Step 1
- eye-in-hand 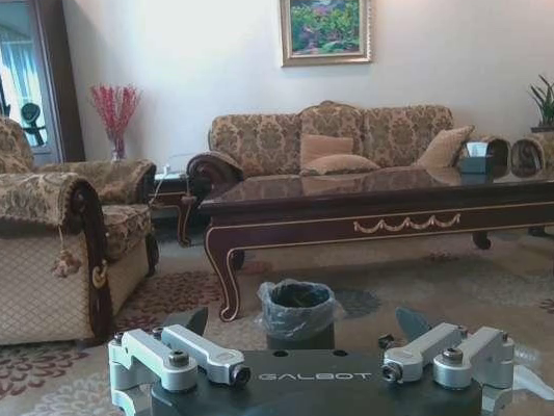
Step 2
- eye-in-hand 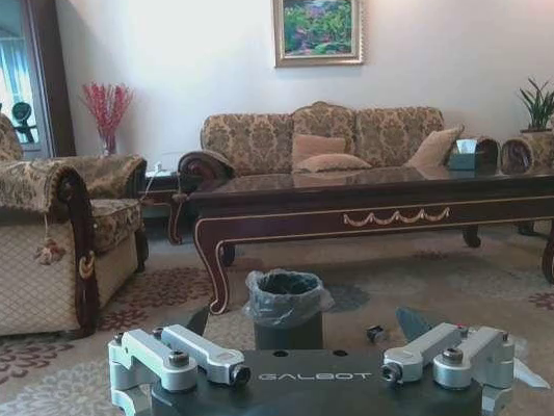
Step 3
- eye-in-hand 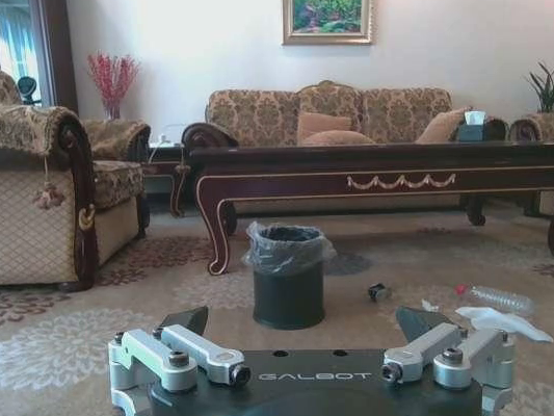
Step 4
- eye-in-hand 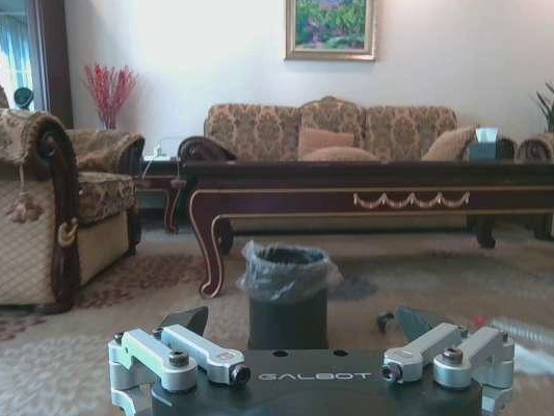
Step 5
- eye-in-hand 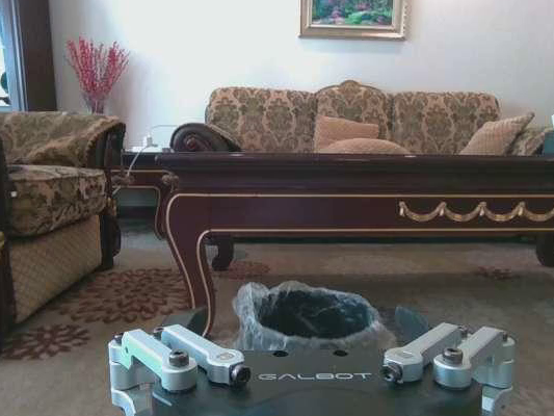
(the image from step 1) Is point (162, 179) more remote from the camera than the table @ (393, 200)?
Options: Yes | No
Yes
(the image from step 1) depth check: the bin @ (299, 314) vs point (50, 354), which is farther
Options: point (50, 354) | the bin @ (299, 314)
point (50, 354)
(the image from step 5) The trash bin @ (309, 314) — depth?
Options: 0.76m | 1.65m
0.76m
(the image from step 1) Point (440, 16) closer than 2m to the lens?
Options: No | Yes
No
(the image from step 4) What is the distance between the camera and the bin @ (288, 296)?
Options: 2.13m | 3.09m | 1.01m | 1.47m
1.01m
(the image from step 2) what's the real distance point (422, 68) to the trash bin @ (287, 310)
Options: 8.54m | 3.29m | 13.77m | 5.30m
3.29m
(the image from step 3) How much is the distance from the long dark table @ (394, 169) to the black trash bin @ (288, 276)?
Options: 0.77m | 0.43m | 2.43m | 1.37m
0.77m
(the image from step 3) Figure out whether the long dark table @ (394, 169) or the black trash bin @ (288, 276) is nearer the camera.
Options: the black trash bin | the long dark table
the black trash bin
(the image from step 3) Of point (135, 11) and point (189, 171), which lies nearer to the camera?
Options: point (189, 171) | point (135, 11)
point (189, 171)
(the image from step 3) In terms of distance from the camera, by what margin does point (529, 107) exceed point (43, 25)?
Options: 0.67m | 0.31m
0.67m
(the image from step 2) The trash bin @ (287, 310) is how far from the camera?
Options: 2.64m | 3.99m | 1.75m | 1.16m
1.16m
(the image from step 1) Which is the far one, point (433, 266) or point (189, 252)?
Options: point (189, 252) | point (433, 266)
point (189, 252)
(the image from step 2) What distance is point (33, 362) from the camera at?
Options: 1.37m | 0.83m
1.37m
